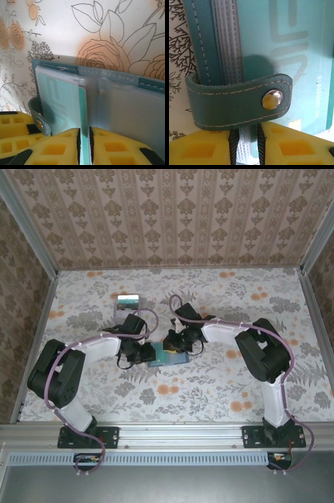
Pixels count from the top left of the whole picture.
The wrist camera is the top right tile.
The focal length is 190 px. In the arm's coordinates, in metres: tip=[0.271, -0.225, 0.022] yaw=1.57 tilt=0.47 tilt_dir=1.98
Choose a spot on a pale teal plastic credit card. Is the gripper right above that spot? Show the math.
Pale teal plastic credit card: pixel (290, 42)
Spot straight below the gripper: (248, 128)
Error right in the picture ~ 0.019 m
Error up in the picture ~ 0.043 m
Picture right, in the arm's axes = (cos(yaw), sin(yaw)) = (cos(1.57), sin(1.57)) = (0.001, 1.000)
Picture up, in the arm's axes = (-sin(yaw), cos(yaw)) = (-1.000, 0.001)
Move = error right * picture right + error up * picture up = 0.019 * (0.001, 1.000) + 0.043 * (-1.000, 0.001) = (-0.043, 0.019) m
Goal = tip + move = (0.271, -0.225) + (-0.043, 0.019) = (0.228, -0.206) m
Distance to move = sqrt((-0.043)**2 + 0.019**2) = 0.047 m
Lined up (within 0.02 m)? 0.047 >= 0.02, so no
